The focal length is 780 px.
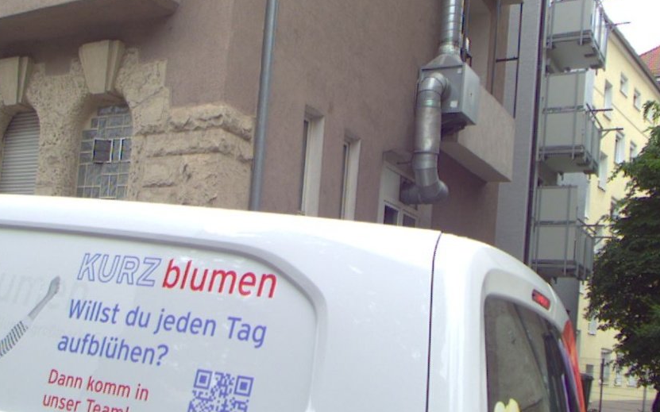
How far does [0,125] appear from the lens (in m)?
9.57

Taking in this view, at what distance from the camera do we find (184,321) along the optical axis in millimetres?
1706

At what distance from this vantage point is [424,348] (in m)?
1.59

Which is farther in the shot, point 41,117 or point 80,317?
point 41,117

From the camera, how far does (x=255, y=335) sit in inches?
64.9

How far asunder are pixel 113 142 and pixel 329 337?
764 cm

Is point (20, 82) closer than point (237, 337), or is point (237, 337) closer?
point (237, 337)

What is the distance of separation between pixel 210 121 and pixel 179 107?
18.7 inches

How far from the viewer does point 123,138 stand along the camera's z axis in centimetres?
860

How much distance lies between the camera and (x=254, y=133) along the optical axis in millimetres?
8092

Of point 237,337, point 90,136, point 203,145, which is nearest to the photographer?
point 237,337

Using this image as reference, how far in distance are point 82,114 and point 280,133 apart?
228 cm

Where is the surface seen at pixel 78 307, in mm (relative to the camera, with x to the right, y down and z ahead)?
(-651, 250, 1962)

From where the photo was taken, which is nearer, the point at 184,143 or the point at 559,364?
the point at 559,364

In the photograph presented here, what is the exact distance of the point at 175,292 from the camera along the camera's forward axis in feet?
5.87

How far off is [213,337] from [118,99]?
24.3ft

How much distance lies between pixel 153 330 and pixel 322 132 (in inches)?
303

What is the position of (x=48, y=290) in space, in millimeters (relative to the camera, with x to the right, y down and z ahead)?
(-762, 219, 2050)

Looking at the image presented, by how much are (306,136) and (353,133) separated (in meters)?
0.98

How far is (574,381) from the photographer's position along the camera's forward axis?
213 cm

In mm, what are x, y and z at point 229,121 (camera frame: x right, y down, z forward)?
(-993, -783, 7727)

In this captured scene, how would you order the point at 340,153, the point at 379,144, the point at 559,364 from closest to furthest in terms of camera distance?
the point at 559,364
the point at 340,153
the point at 379,144

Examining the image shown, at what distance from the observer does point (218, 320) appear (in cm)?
166
